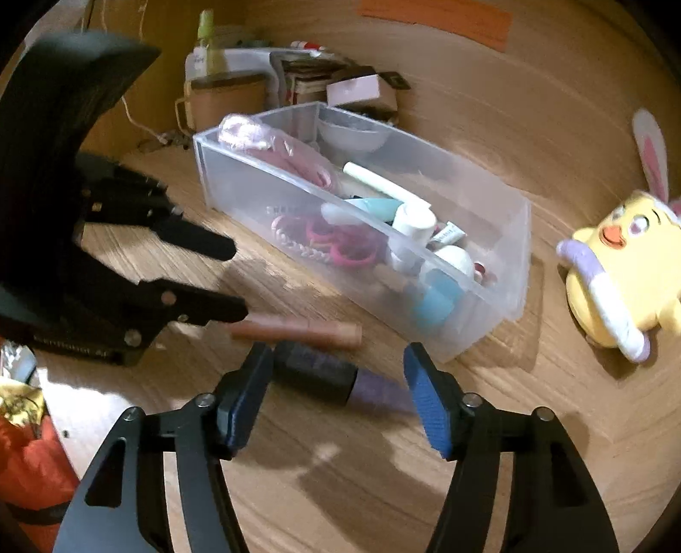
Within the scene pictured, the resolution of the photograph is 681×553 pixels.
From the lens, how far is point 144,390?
0.390 ft

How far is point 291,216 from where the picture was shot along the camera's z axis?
0.164m

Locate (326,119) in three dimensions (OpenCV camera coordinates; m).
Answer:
(-0.016, -0.185, 0.274)

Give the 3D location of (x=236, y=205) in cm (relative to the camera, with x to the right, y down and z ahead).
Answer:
(-8.4, -5.8, 19.9)

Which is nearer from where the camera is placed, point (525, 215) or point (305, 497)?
point (305, 497)

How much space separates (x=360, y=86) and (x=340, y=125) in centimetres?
6.2

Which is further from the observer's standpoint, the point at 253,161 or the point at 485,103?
the point at 485,103

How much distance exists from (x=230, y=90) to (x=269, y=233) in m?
0.175

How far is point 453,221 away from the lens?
0.257 metres

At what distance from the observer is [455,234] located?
0.240m

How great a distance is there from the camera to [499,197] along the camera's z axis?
0.685ft

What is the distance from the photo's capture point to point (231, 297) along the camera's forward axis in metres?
0.128

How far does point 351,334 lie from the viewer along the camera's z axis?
154 mm

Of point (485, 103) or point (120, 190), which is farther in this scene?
point (485, 103)

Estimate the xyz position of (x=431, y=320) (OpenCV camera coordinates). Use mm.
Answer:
(52, 25, 145)

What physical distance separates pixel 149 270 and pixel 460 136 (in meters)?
0.381

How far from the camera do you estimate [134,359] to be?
7.3cm

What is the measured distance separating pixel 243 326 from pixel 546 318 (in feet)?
0.878

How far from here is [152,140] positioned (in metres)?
0.332

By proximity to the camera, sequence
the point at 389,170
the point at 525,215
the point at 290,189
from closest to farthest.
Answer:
1. the point at 290,189
2. the point at 525,215
3. the point at 389,170

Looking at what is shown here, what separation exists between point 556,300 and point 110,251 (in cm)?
46.3

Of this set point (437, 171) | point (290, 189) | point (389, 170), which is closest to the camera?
point (290, 189)

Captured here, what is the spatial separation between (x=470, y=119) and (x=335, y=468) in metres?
0.380
